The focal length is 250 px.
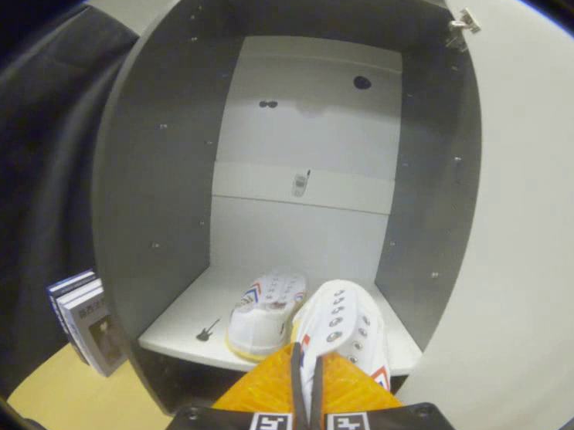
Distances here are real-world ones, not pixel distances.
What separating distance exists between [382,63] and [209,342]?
651 mm

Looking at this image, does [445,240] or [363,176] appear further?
[363,176]

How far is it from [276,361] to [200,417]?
0.205ft

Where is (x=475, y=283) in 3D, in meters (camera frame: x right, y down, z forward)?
(0.170, 0.067, 0.175)

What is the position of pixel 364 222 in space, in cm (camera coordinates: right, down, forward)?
(14.9, 1.5, 47.5)

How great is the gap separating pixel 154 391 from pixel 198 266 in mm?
265

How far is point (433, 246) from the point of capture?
278 millimetres

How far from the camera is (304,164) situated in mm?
468

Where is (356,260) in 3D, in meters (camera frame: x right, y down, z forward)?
(0.139, 0.103, 0.485)

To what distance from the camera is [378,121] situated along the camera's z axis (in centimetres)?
45.1

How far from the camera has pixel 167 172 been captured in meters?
0.30

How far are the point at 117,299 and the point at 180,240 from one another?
163 mm

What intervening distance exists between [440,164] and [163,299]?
1.396 ft

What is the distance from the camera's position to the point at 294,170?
470 millimetres

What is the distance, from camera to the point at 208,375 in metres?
0.36

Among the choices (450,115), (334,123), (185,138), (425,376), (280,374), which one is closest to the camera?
(280,374)

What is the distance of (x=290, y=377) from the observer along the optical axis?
0.10 m

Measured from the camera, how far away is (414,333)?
269 mm

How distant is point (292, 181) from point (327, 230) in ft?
0.41

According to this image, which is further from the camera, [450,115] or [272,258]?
[272,258]

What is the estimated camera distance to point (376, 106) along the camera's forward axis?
0.45 m

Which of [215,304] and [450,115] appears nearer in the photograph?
[450,115]

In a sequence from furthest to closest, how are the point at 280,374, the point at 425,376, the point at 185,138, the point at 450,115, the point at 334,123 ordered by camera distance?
1. the point at 334,123
2. the point at 185,138
3. the point at 450,115
4. the point at 425,376
5. the point at 280,374
